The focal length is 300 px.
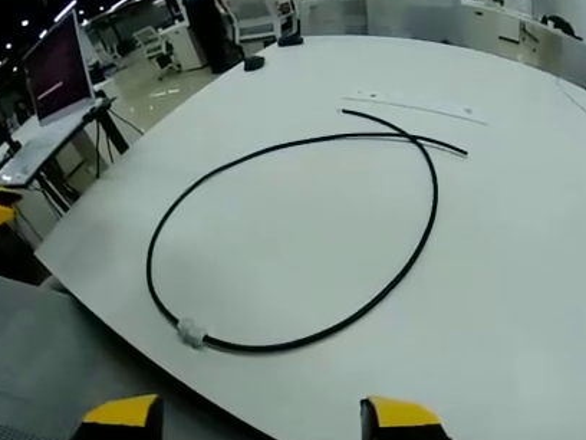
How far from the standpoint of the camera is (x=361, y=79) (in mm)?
638

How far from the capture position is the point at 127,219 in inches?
17.63

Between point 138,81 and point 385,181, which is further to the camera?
point 138,81

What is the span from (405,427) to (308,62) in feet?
2.893

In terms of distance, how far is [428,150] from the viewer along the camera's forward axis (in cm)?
42.0

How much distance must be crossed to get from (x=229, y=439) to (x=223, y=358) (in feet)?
0.258

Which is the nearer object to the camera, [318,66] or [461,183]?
[461,183]

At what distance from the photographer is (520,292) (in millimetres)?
245

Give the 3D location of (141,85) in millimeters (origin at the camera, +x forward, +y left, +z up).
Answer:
(4027, 2277, 2213)

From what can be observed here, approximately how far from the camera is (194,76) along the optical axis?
11.507 ft

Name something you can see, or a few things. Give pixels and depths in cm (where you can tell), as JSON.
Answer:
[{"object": "mesh chair", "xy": [9, 381]}, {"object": "gland", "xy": [190, 332], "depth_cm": 27.8}]

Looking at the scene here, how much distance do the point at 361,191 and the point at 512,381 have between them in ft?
0.915

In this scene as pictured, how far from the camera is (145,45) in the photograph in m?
3.723

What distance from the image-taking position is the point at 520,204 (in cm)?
32.1

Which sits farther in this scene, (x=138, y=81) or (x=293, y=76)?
(x=138, y=81)

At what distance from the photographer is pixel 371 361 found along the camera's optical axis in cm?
23.6

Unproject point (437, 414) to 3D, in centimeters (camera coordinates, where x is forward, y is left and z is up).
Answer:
(19.1, -12.4, -15.1)

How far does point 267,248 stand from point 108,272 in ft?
0.782
